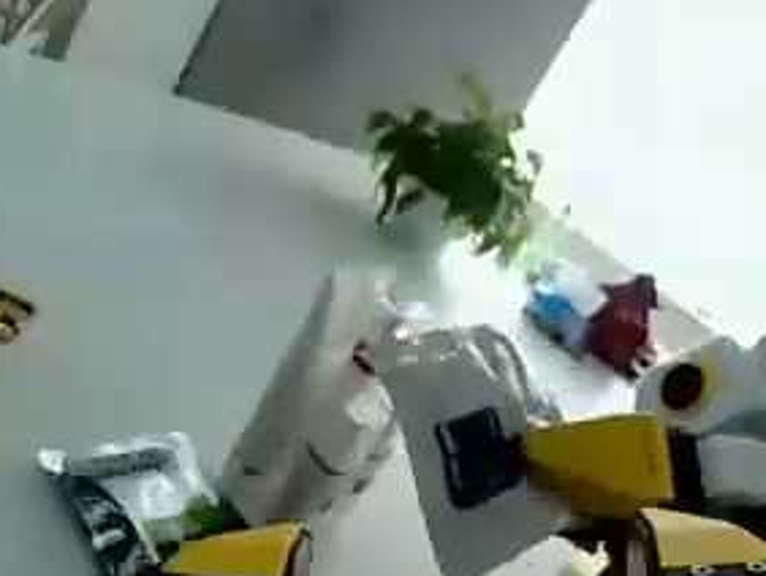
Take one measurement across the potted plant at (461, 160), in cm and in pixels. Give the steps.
Physical size ≈ 35.7 cm
Edge pixels: (368, 129), (532, 184)
Size in the image = √((532 - 368)² + (184 - 129)²) = 173 px
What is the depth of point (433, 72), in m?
2.841
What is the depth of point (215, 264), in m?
0.620
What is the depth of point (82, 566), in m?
0.224
